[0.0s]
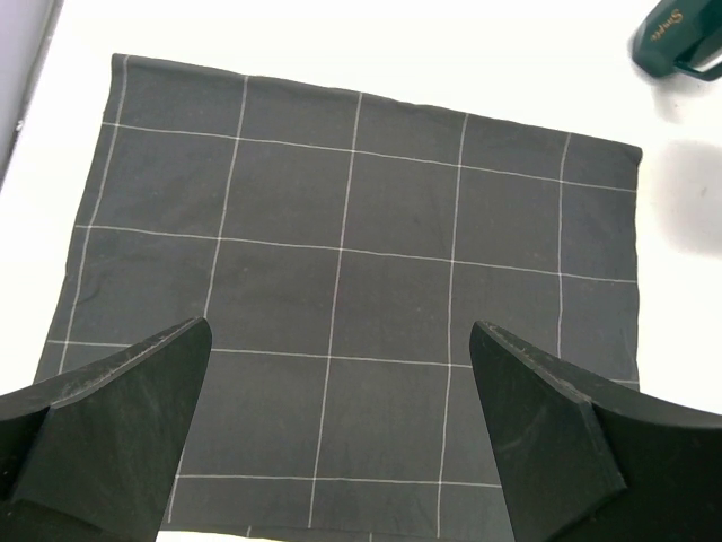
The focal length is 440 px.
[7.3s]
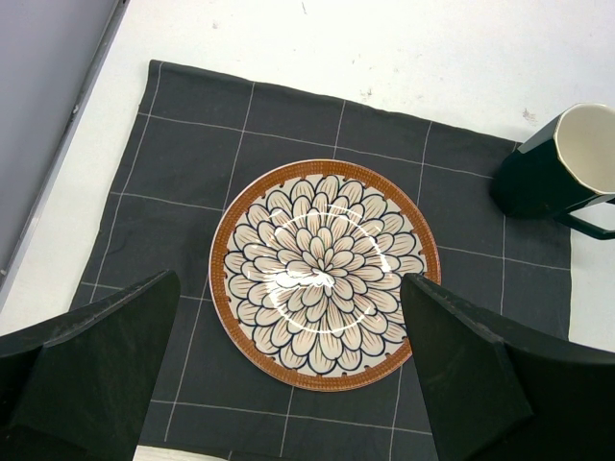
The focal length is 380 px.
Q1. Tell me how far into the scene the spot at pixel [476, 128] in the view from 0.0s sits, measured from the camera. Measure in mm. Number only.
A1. 399

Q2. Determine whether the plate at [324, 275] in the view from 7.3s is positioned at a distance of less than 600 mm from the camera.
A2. yep

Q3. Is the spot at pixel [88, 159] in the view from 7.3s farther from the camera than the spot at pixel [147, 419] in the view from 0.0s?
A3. yep

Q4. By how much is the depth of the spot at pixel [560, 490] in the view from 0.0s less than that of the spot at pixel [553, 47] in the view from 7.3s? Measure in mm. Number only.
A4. 380

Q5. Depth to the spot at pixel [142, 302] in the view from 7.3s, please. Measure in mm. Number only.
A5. 117

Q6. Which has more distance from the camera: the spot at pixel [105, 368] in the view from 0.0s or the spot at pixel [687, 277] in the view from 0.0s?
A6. spot at pixel [687, 277] in the view from 0.0s

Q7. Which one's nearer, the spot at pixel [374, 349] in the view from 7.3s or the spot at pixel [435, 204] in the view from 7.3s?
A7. spot at pixel [374, 349] in the view from 7.3s

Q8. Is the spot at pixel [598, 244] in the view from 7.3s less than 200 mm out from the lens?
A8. nope

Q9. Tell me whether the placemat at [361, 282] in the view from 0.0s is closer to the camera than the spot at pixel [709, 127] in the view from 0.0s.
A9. yep

